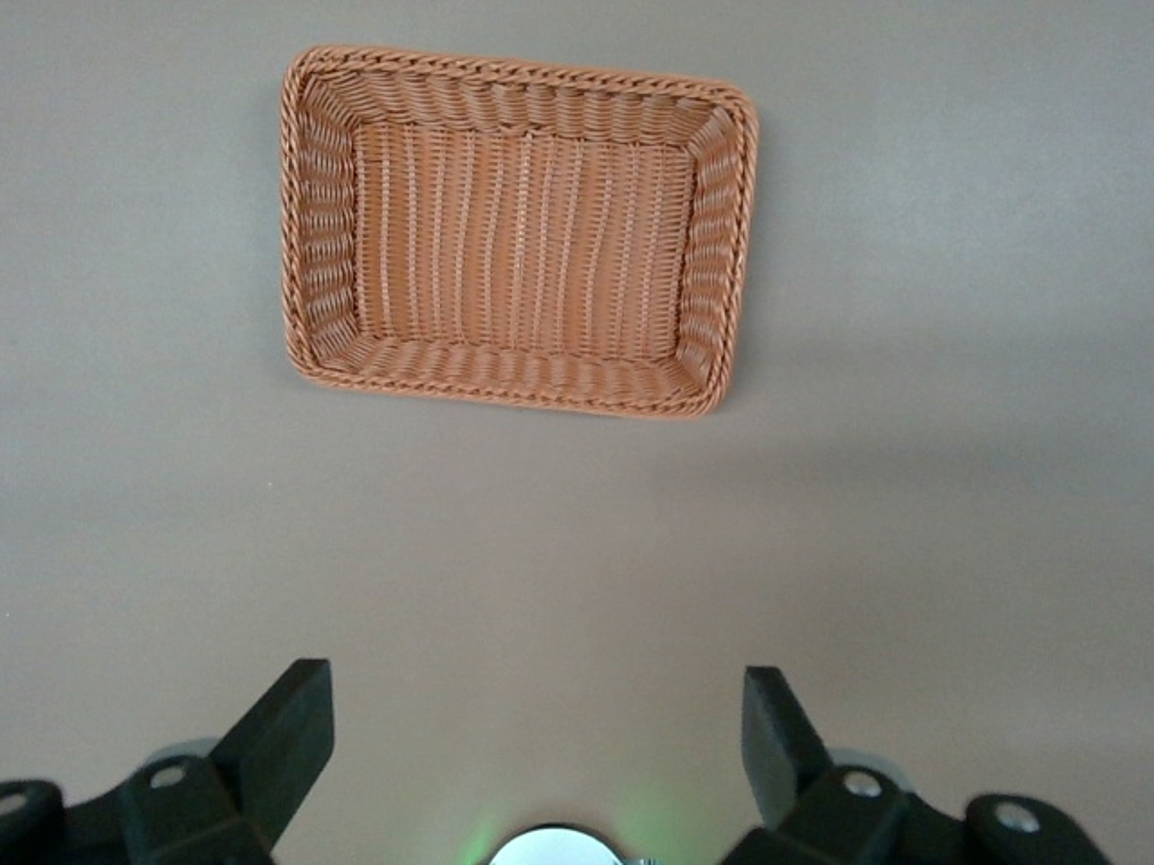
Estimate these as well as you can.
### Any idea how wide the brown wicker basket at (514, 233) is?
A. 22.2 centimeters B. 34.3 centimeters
B. 34.3 centimeters

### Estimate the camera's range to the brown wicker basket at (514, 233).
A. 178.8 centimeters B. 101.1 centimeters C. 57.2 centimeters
C. 57.2 centimeters

